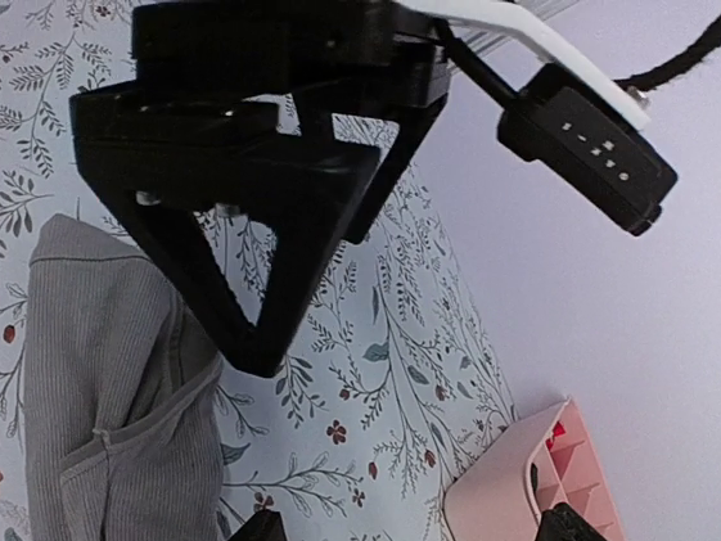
If this photo were flipped left-to-right, on which side would the ribbed grey cloth located at (124, 366) appear, right or left?
A. right
B. left
A. right
Nudging the ribbed grey cloth located at (124, 366) so it sits further from the image's vertical centre line means moving it which way, left or right?
A. left
B. right
A. left
Would the test x > width / 2 evaluate to true for the pink divided tray located at (495, 510)?
A. yes
B. no
A. yes
